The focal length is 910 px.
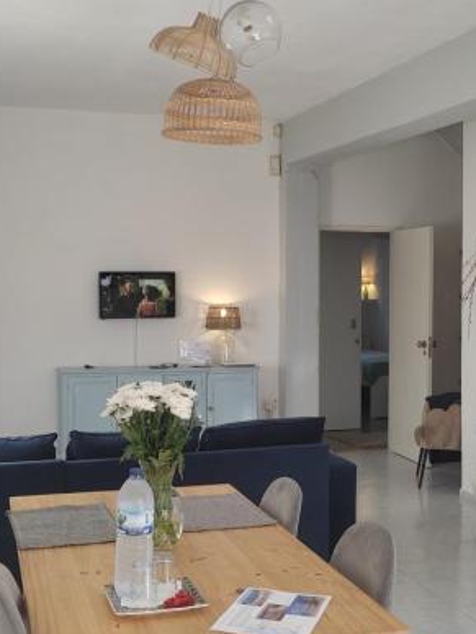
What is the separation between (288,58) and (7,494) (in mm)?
3332

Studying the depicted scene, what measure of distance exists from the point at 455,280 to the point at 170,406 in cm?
645

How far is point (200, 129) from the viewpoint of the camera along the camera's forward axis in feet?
11.4

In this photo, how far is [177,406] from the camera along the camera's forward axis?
8.74 feet

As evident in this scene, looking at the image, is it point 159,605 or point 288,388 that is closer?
point 159,605

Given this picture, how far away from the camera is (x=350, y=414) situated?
10.1 m

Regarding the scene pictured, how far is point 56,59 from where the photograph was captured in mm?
5927

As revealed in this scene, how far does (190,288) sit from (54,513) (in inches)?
195

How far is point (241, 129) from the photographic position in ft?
11.6

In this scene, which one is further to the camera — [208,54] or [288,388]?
[288,388]

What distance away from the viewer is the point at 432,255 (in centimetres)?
821

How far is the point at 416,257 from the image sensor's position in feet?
27.4

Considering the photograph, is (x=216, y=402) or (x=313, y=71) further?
(x=216, y=402)

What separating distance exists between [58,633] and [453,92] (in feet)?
14.1

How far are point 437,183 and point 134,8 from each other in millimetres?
4760

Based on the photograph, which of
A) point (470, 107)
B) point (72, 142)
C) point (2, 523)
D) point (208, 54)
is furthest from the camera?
point (72, 142)

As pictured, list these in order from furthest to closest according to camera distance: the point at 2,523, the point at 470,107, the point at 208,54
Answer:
the point at 470,107
the point at 2,523
the point at 208,54

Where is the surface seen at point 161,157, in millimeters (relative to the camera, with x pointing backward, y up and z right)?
(-7977, 1405, -678)

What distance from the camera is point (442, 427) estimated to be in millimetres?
7377

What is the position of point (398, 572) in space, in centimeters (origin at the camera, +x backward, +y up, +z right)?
(-508, -142, 89)

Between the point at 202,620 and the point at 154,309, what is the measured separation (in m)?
5.77

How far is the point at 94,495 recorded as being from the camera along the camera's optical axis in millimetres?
3544

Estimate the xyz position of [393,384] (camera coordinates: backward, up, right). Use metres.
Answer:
(-8.69, -0.65, 1.48)
